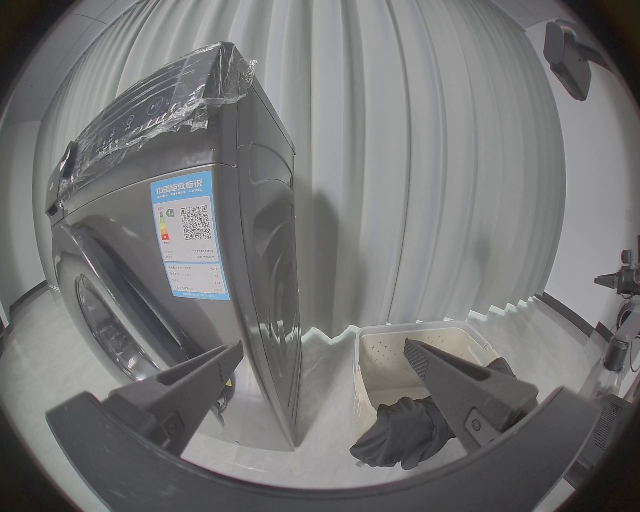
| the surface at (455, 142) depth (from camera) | 0.568 metres |
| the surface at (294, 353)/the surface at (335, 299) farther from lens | the surface at (335, 299) |
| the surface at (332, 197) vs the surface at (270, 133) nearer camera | the surface at (270, 133) |
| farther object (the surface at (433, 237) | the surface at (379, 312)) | the surface at (379, 312) |
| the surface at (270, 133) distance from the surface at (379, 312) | 0.807 metres |
